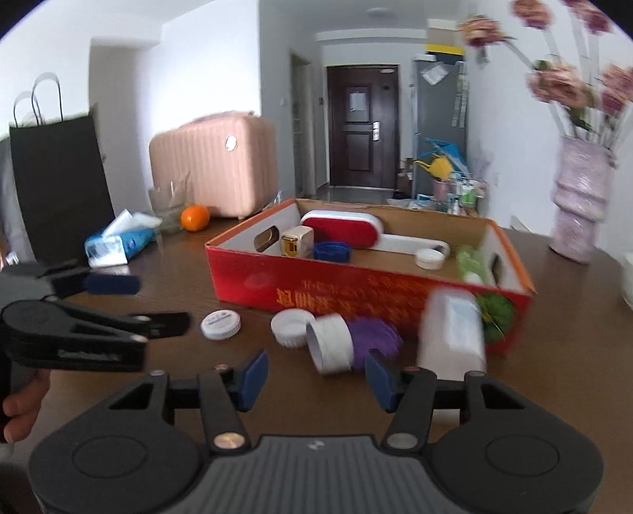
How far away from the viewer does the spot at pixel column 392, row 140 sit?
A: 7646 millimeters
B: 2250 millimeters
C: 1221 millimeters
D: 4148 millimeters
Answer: D
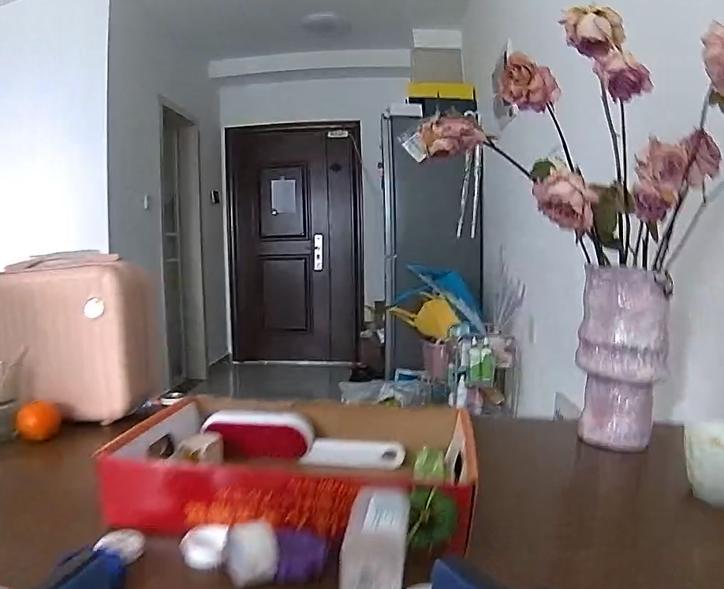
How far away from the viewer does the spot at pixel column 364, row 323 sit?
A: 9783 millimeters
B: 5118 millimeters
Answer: B
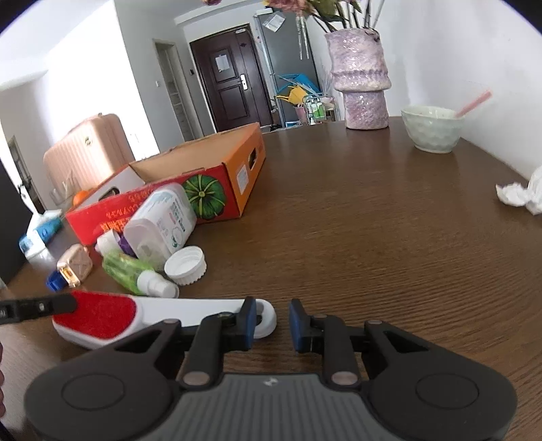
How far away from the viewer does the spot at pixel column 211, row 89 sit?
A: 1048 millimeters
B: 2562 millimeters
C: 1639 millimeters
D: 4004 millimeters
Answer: D
